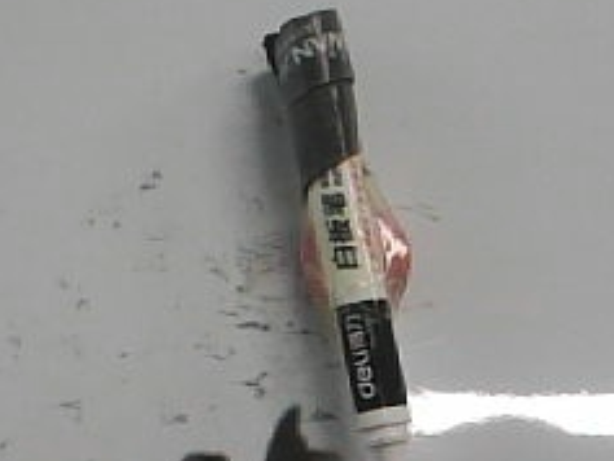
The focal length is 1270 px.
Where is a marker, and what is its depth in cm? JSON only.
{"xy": [356, 249], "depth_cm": 32.9}
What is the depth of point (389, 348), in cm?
32.5
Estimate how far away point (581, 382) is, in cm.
34.8
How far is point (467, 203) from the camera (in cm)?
35.8
